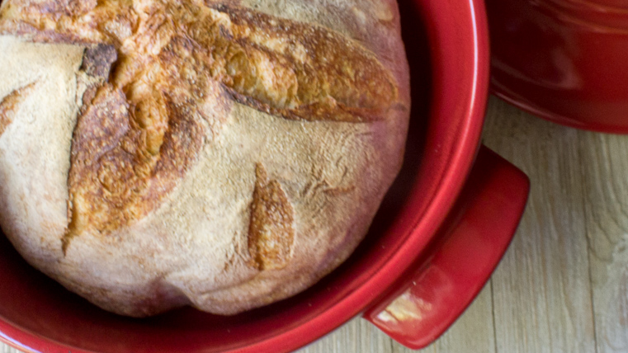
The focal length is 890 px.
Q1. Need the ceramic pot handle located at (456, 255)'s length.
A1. Approx. 3.5 inches

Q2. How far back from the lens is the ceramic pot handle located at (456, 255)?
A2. Approx. 14.6 inches

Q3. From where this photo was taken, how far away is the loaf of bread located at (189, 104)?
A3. Approx. 13.8 inches

